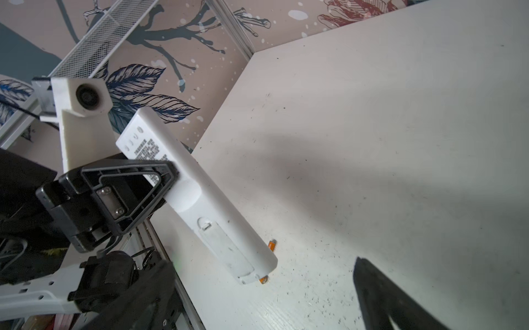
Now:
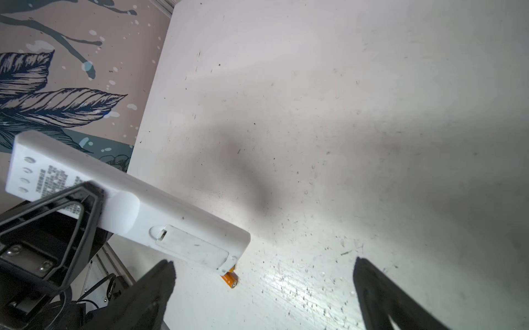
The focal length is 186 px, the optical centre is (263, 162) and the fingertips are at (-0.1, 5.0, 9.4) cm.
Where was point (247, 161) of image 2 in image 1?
[294, 187]
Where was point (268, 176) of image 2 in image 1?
[310, 203]
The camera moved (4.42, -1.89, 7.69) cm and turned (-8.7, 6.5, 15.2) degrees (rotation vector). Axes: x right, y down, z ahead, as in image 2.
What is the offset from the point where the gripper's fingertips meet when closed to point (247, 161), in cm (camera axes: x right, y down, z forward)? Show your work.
Same point in image 1: (294, 187)
Lens distortion: small
Corrected for the turn = (294, 187) rotated by (8.7, -6.5, -15.2) degrees = (274, 153)
Shift in x = 274 - 247 = 27 px
Pixels from centre = 274 - 263 = 11 px
Depth = (focal length * move right - pixels from centre * move ahead) / shift = (186 * 4.42 - 11 * 7.69) / 27 = (822.12 - 84.59) / 27 = 737.53 / 27 = 27.3 cm
Right of the camera = (x - centre x) * depth / focal length = (247 - 263) * 27.3 / 186 = -2.3 cm
Down from the camera = (y - centre y) * depth / focal length = (161 - 162) * 27.3 / 186 = -0.1 cm
From the fingertips = (right, down, depth) - fingertips = (-2.3, -0.1, 27.3) - (-0.1, 5.0, 9.4) = (-2.2, -5.1, 17.9) cm
Between the fingers? no
